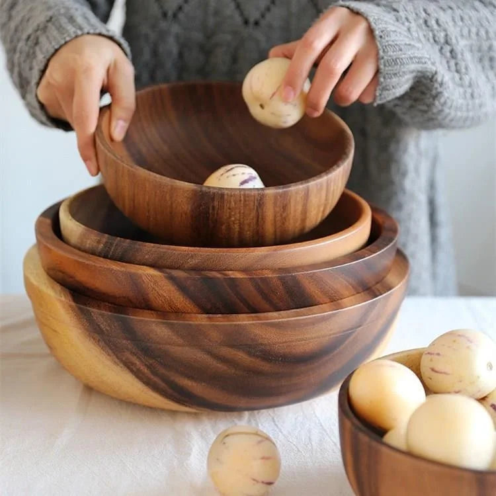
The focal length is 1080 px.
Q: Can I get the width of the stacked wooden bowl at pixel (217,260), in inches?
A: 11.6 in
